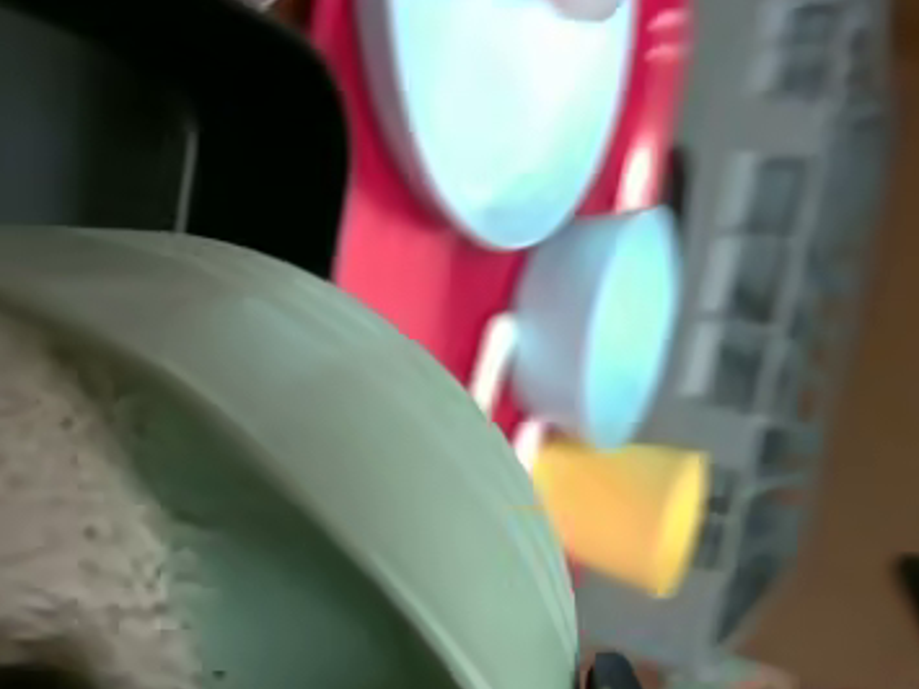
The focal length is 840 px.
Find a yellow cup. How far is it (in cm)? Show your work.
Pixel: (622, 496)
Edges: (605, 573), (624, 447)
Size in pixels = sqrt((624 - 605)^2 + (573 - 447)^2) = 127 px
Physical size ≈ 6.1 cm
Distance = focal length * physical size / size in pixels = 840 * 6.1 / 127 = 40.3 cm
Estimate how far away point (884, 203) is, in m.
0.89
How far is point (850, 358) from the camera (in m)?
0.93
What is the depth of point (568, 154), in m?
0.38
